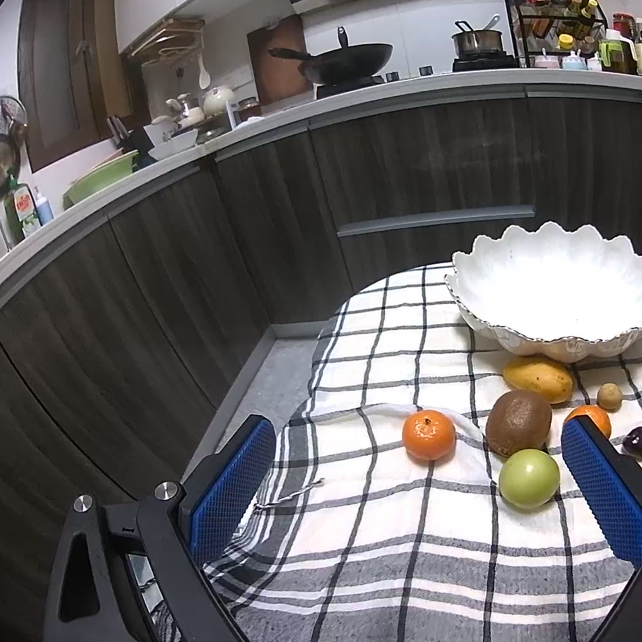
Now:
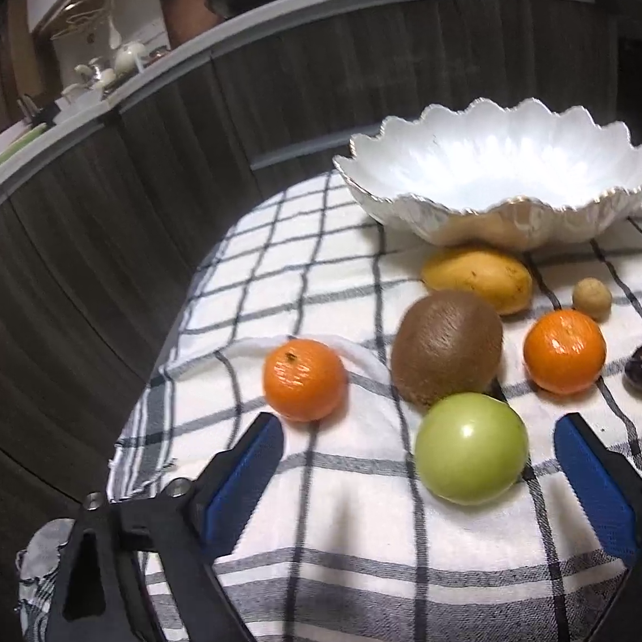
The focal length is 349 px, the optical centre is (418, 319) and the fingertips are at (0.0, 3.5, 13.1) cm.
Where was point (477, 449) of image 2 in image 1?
[534, 478]
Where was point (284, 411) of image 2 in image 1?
[416, 453]
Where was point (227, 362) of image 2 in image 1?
[365, 417]
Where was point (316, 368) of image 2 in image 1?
[442, 429]
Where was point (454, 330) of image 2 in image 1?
[526, 415]
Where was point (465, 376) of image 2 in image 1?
[529, 440]
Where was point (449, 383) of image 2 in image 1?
[520, 443]
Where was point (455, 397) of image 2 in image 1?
[524, 450]
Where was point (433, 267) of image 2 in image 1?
[511, 369]
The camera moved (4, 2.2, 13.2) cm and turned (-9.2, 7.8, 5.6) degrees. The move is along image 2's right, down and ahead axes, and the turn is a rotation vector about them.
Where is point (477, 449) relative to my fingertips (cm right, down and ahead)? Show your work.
In image 1: (534, 478)
Lens distortion: too large to triangulate
Estimated depth: about 12.2 cm
Right of the camera: about 2.2 cm
Down from the camera: about 4.8 cm
From the fingertips = (right, down, depth) - fingertips = (2.2, 4.8, 12.2) - (0.0, 3.5, 13.1) = (2.2, 1.3, -0.9) cm
Between the fingers? maybe
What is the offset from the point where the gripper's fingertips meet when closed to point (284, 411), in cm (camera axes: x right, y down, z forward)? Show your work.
In image 1: (416, 453)
Lens distortion: too large to triangulate
Estimated depth: about 17.2 cm
Right of the camera: about -7.2 cm
Down from the camera: about 5.0 cm
From the fingertips = (right, down, depth) - fingertips = (-7.2, 5.0, 17.2) - (0.0, 3.5, 13.1) = (-7.2, 1.5, 4.1) cm
Between the fingers? no
